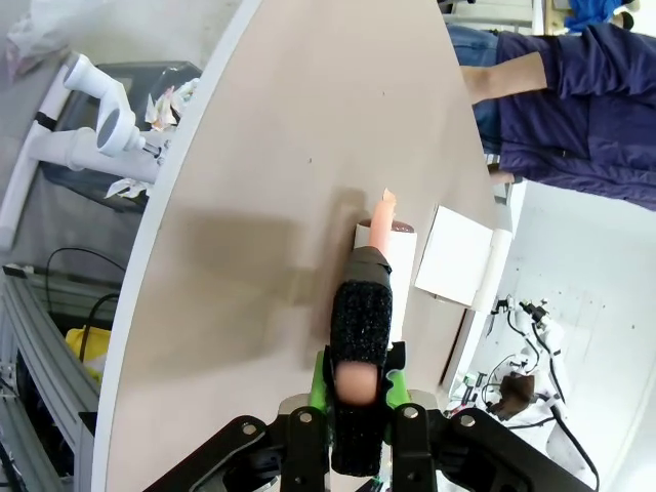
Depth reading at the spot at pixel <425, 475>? Around 3.0 inches
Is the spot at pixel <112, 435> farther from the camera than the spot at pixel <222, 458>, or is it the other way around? The spot at pixel <112, 435>
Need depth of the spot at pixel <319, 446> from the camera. Around 3.4 inches
